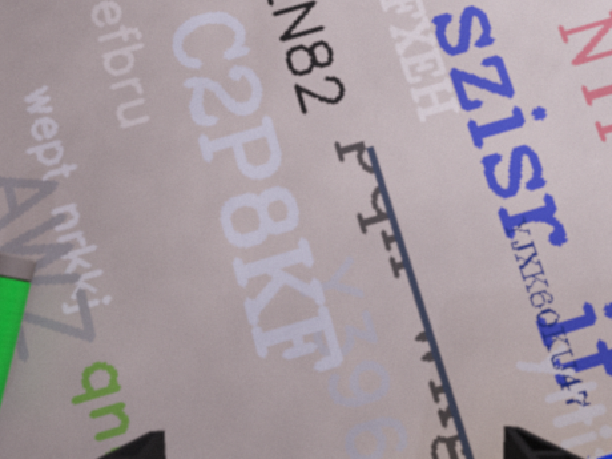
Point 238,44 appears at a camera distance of 0.24 m.
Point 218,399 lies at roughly 0.22 m from the camera.
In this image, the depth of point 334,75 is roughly 0.24 m.
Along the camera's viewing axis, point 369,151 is 0.23 m out.
